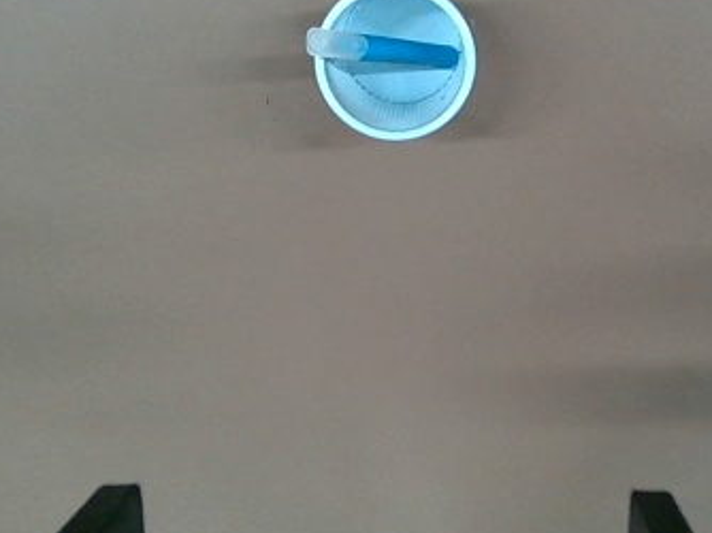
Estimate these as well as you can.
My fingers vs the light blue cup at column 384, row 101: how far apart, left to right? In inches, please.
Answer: 1.1 left
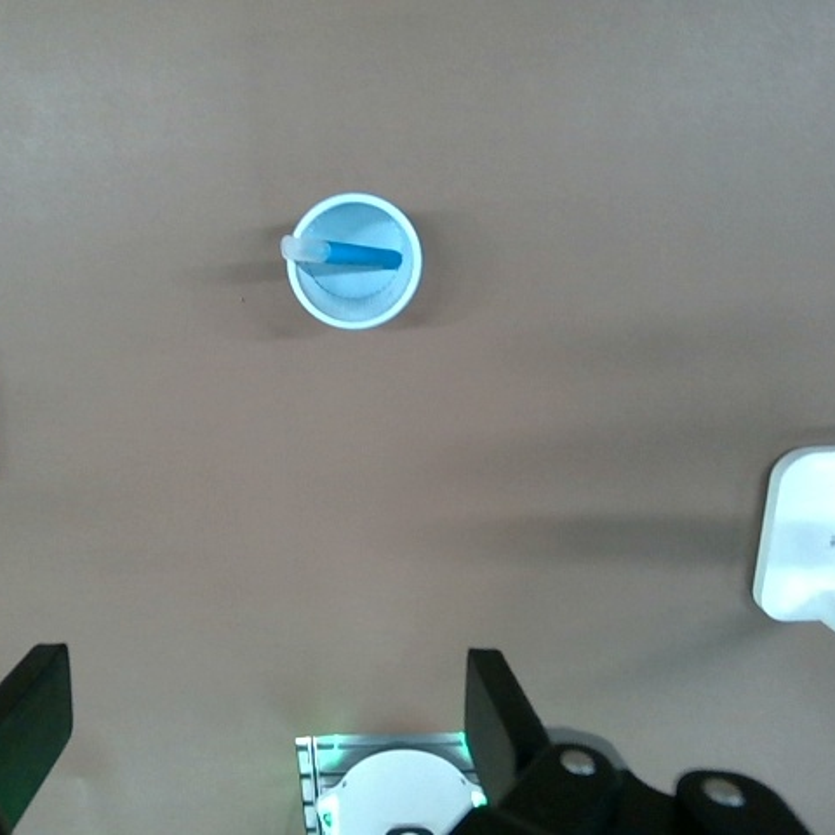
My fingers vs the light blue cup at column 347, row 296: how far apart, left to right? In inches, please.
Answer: 1.5 right
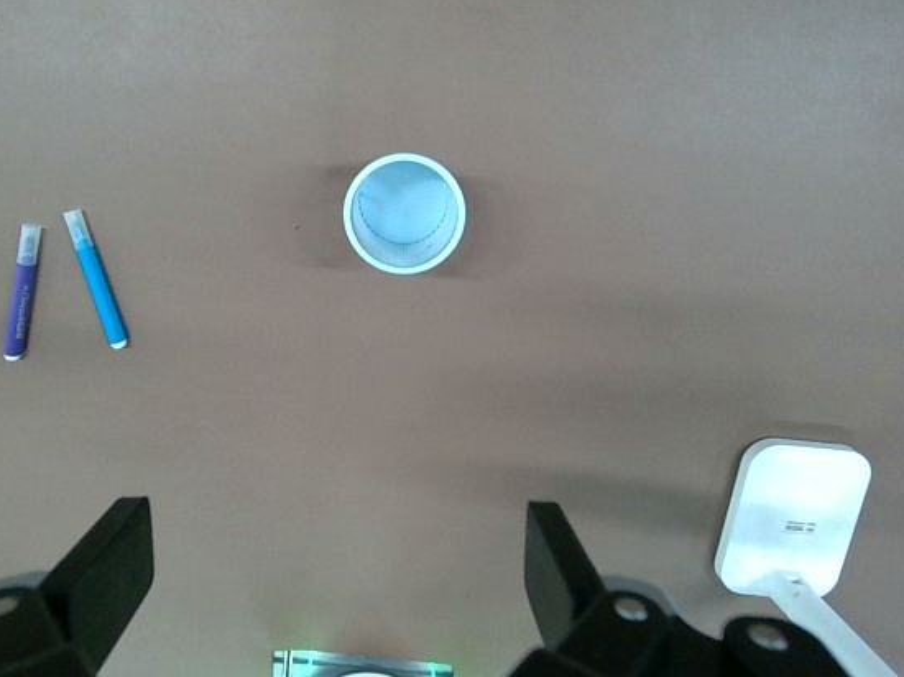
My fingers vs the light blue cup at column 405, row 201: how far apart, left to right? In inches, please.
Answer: 1.1 right
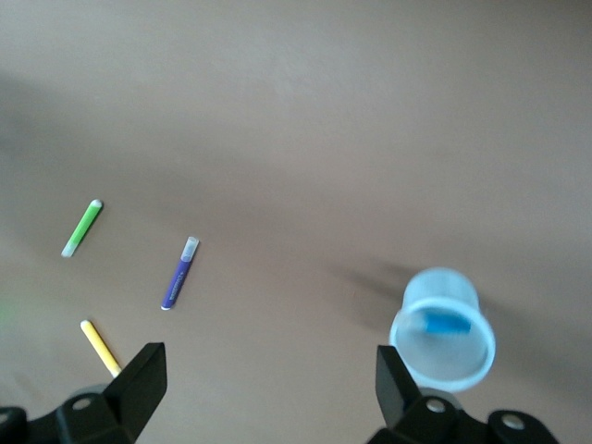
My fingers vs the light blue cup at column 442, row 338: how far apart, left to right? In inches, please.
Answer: 7.0 right
